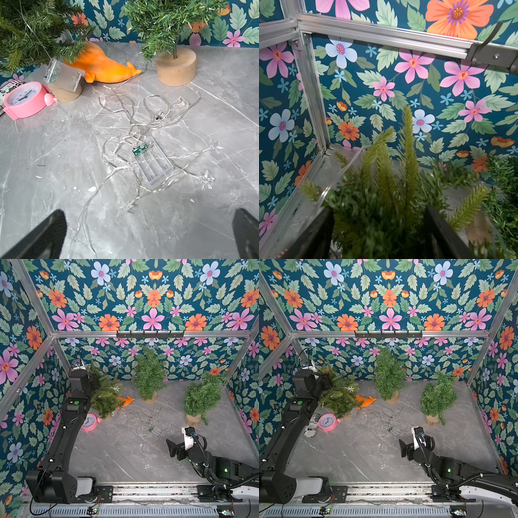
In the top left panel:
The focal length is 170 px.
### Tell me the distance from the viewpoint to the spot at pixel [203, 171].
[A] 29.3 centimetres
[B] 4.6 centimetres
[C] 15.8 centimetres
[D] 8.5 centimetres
[A]

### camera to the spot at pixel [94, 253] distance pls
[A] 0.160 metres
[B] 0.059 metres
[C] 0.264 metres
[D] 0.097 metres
[C]

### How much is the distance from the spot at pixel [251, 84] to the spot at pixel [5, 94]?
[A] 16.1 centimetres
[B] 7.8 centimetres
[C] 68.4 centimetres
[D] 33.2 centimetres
[C]

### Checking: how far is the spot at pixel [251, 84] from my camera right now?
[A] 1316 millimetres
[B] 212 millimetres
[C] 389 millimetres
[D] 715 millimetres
[C]

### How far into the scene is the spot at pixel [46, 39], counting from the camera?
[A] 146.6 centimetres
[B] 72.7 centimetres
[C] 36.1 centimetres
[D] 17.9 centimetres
[C]

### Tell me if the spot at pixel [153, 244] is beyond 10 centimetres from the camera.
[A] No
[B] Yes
[B]

